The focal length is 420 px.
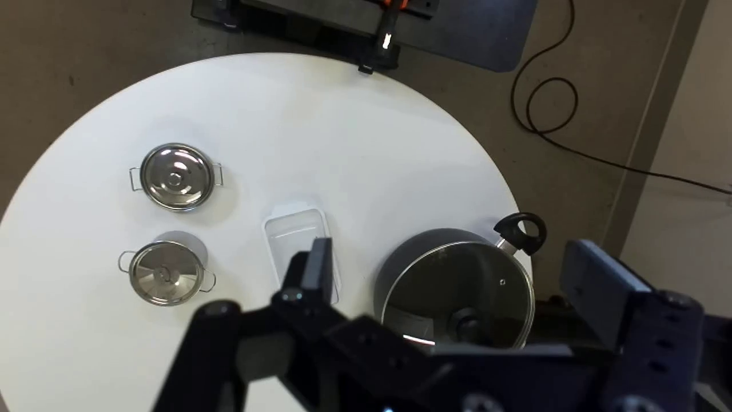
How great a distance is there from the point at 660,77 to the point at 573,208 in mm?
586

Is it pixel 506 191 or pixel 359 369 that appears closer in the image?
pixel 359 369

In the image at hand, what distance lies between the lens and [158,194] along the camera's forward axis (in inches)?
22.09

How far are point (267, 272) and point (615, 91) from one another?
1.57 m

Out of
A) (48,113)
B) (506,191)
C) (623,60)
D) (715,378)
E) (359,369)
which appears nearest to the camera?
(359,369)

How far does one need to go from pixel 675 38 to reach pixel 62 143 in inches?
76.77

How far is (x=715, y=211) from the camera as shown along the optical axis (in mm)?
1311

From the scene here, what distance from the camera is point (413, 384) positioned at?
80mm

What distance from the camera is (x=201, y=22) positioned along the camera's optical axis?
1349mm

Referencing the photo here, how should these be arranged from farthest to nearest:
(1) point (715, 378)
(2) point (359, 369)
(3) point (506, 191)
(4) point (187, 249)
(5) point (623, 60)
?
(5) point (623, 60) > (3) point (506, 191) > (4) point (187, 249) > (1) point (715, 378) > (2) point (359, 369)

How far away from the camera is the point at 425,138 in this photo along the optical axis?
0.64 meters

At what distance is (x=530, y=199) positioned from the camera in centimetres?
165.7

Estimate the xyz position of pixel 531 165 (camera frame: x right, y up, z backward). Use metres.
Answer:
(0.643, 0.163, -1.630)

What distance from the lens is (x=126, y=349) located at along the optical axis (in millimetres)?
651

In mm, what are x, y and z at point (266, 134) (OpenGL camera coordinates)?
(-145, 107, -612)

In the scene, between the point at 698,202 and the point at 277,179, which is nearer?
the point at 277,179

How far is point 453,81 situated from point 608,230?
0.90 metres

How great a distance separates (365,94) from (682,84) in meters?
1.52

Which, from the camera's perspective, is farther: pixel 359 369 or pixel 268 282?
pixel 268 282

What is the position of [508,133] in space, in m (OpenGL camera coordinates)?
(0.537, 0.282, -1.586)

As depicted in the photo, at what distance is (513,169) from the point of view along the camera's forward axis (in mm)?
1619

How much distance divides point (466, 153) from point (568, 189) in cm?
120.6

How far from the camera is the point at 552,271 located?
1.74 metres
